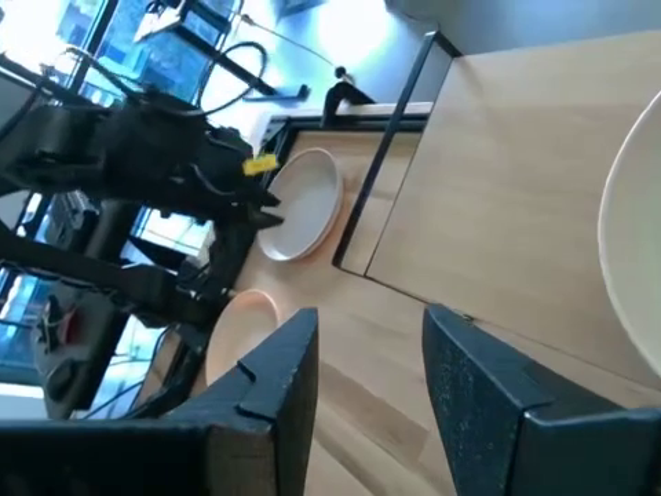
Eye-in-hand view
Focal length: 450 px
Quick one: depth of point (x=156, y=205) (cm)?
Approx. 45.9 centimeters.
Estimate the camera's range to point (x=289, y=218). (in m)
Approx. 0.735 meters.
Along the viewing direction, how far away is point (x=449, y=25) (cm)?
Approx. 191.1 centimeters.
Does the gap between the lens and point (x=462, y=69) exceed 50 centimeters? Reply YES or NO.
NO.
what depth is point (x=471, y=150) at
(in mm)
Approx. 331 millimeters.
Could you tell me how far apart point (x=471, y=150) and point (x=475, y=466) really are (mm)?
Approx. 290 millimeters.
